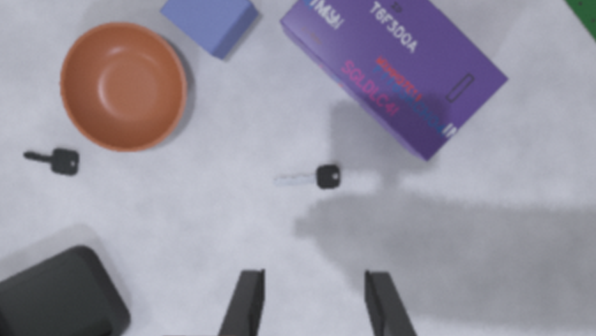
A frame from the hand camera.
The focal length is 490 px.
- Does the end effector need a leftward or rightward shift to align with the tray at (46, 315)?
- Left
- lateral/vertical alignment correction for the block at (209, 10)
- Left 0.065 m / up 0.109 m
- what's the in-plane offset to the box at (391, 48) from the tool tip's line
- Right 0.048 m / up 0.084 m
